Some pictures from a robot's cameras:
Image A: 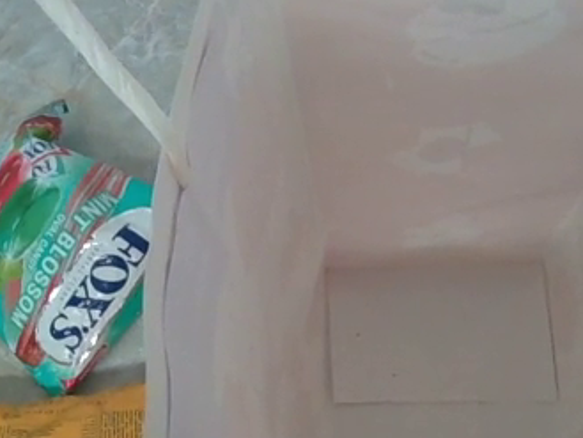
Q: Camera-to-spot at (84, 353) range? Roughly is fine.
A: 352 mm
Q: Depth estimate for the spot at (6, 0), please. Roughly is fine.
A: 478 mm
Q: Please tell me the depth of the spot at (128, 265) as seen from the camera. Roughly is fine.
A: 357 mm
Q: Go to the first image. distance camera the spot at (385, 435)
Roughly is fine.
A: 327 mm
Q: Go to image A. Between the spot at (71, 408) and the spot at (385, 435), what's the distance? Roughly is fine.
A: 154 mm
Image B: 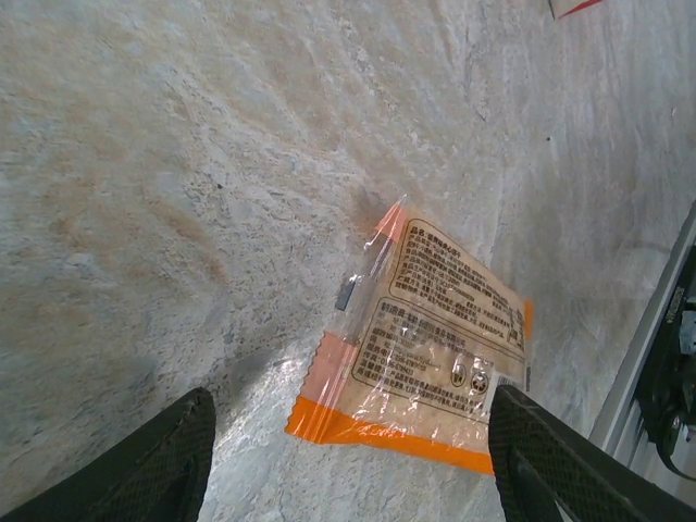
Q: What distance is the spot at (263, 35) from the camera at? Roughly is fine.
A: 120 mm
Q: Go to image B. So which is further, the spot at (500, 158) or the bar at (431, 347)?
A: The spot at (500, 158)
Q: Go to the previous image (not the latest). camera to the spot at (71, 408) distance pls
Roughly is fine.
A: 330 mm
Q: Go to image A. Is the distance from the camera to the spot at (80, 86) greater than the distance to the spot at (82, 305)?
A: Yes
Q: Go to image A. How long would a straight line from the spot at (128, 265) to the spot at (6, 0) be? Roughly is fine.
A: 242 mm
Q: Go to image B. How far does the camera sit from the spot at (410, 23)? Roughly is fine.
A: 159 mm
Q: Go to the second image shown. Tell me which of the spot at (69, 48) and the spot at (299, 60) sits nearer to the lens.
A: The spot at (69, 48)
